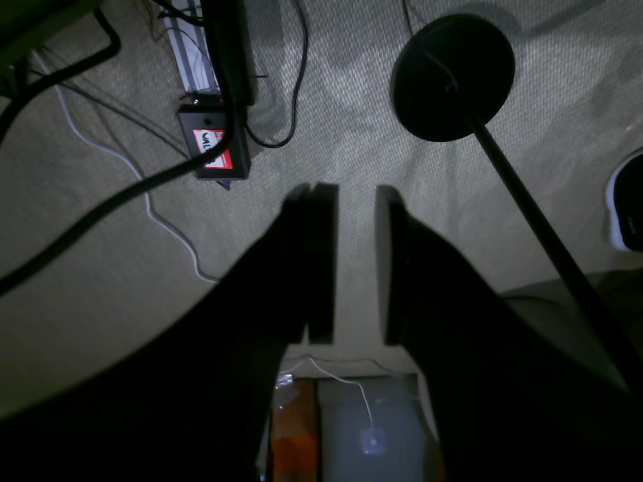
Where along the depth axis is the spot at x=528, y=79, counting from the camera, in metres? 0.578m.
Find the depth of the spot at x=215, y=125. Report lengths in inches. 24.9in.
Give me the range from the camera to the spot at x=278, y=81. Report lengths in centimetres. 60.4cm.
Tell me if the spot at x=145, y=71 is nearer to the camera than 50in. Yes.
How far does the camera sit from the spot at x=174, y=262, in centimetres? 88.4cm.
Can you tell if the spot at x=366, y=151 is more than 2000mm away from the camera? No.
